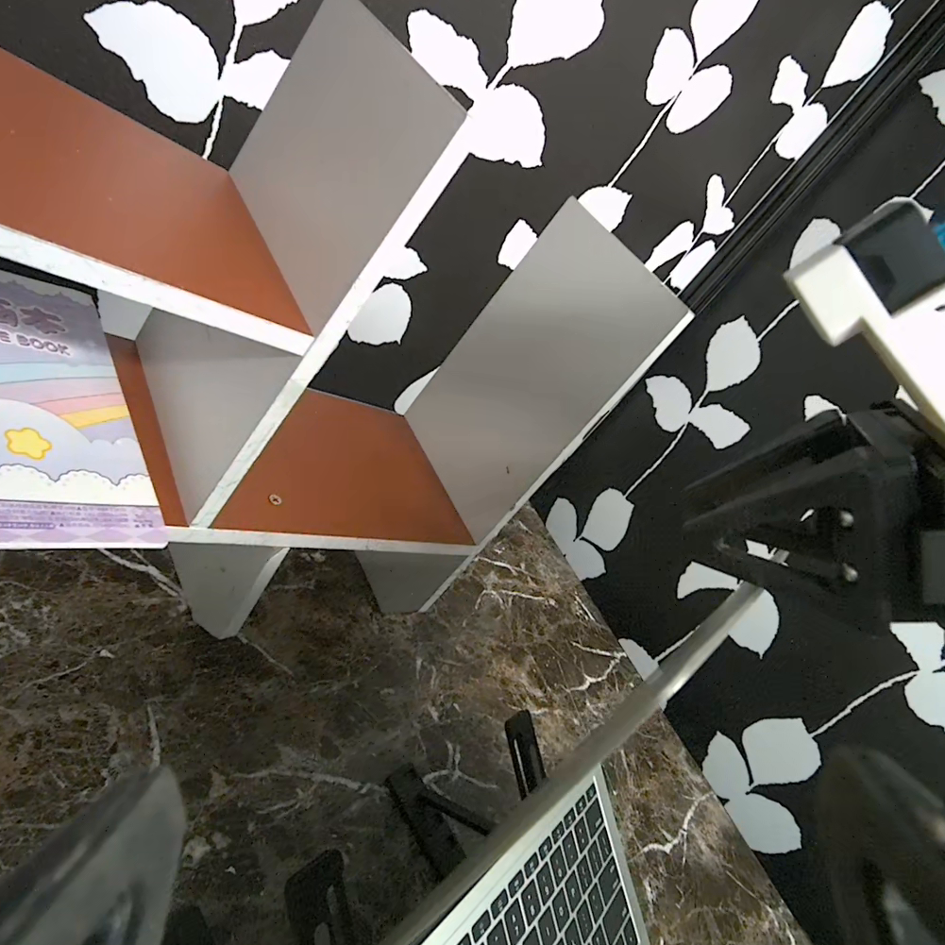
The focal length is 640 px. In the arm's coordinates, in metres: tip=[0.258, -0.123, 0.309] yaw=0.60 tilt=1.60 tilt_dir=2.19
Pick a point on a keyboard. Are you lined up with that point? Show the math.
Keyboard: at (535, 936)
Where the gripper would land if lowered vertically: below the image
Error right in the image ~ 0.199 m
Error up in the image ~ 0.144 m
Image right, in the arm's axes = (cos(yaw), sin(yaw)) = (cos(0.60), sin(0.60)) = (0.825, 0.565)
Image up, in the arm's axes = (-sin(yaw), cos(yaw)) = (-0.565, 0.825)
Move = error right * image right + error up * image up = 0.199 * (0.825, 0.565) + 0.144 * (-0.565, 0.825) = (0.083, 0.231) m
Target = tip + move = (0.258, -0.123) + (0.083, 0.231) = (0.341, 0.108) m
Length of the move = sqrt(0.083**2 + 0.231**2) = 0.245 m
Lined up (within 0.02 m)? 0.245 >= 0.02, so no
